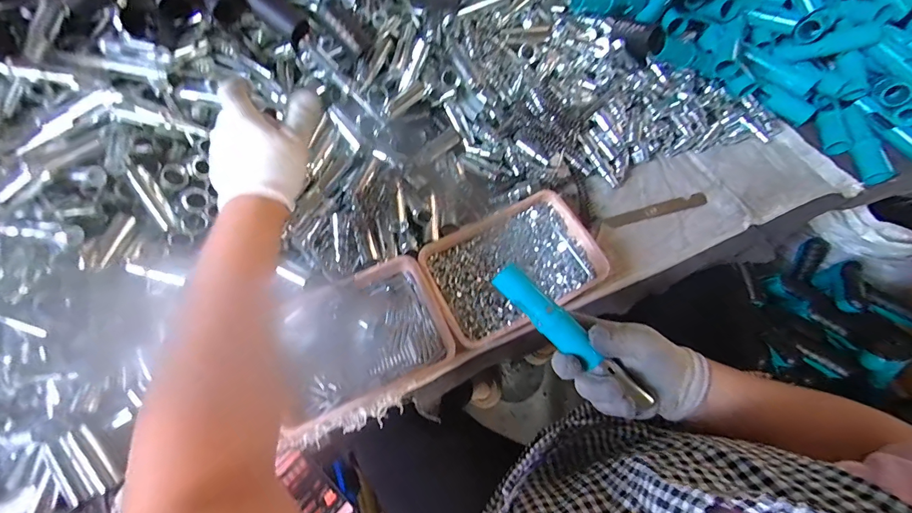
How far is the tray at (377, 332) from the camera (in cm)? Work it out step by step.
Edges: (286, 422), (455, 345)
True size ≈ 21.4 cm
Size in pixels = sqrt((455 - 286)^2 + (422 - 345)^2) = 186 px
Focal length ≈ 390 px
Distance = focal length * true size / size in pixels = 390 * 21.4 / 186 = 44.9 cm
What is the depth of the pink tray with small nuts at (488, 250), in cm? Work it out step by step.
Edges: (448, 322), (600, 247)
True size ≈ 20.9 cm
Size in pixels = sqrt((600 - 448)^2 + (322 - 247)^2) = 169 px
Distance = focal length * true size / size in pixels = 390 * 20.9 / 169 = 48.2 cm
